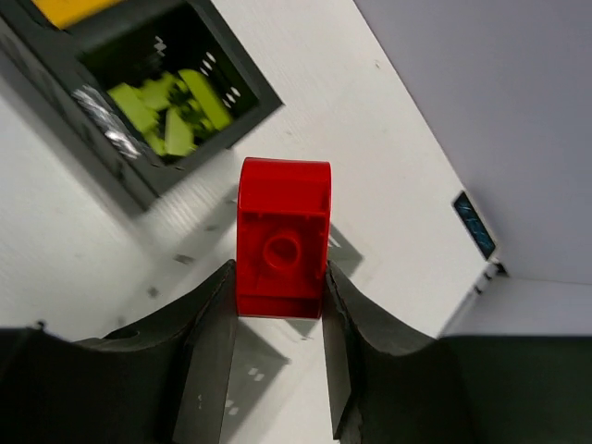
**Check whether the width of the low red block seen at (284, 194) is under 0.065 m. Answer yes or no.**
Yes

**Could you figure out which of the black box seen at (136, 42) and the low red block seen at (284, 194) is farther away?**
The black box

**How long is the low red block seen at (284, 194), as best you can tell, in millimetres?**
57 mm

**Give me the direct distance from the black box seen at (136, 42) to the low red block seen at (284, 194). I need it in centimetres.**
17.3 cm

